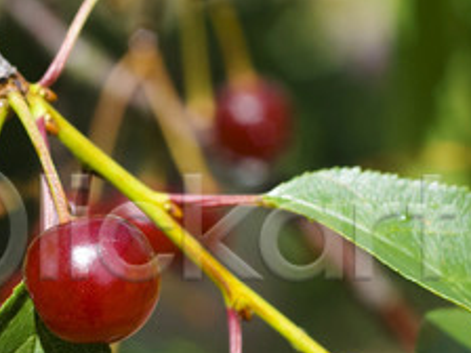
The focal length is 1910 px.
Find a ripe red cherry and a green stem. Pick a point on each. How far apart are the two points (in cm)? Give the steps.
Ripe red cherry: at (93, 278), depth ~ 23.2 cm
Green stem: at (310, 349), depth ~ 24.0 cm
Gap in the image plane ~ 2.9 cm
Depth gap = 24.0 - 23.2 = 0.8 cm
Straight-line distance = sqrt(gap in the image plane**2 + depth gap**2) = sqrt(2.9**2 + 0.8**2) = 3.0 cm
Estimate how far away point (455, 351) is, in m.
0.263
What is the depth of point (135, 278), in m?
0.237
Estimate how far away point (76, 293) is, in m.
0.234
